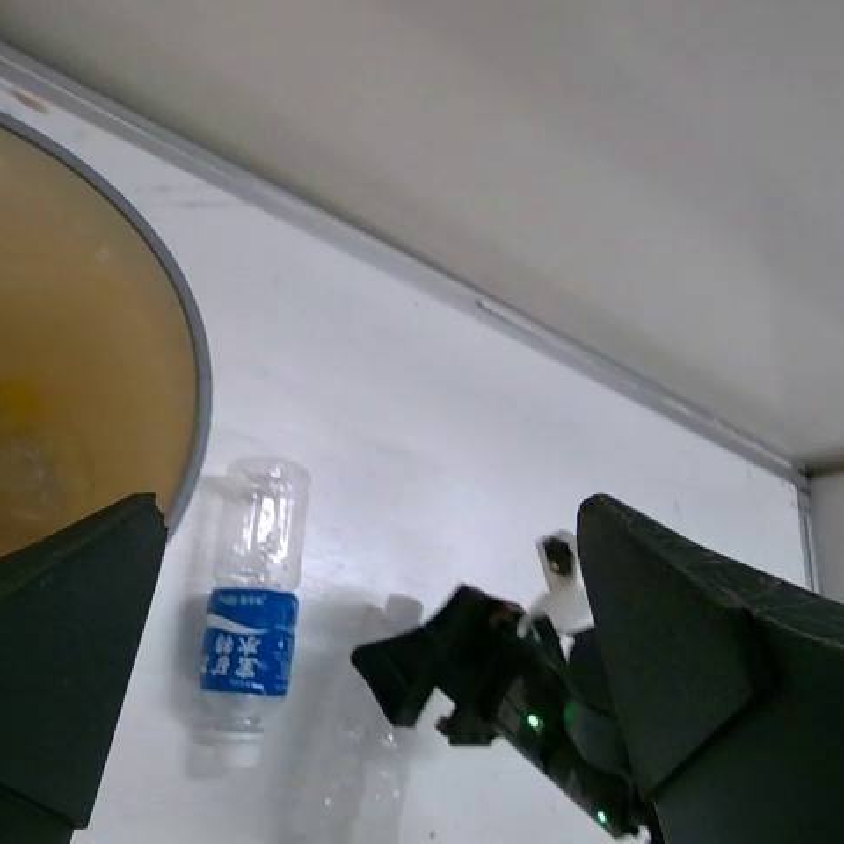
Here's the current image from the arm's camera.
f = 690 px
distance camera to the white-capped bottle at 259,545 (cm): 53
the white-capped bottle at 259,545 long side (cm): 23
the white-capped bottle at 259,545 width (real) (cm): 6
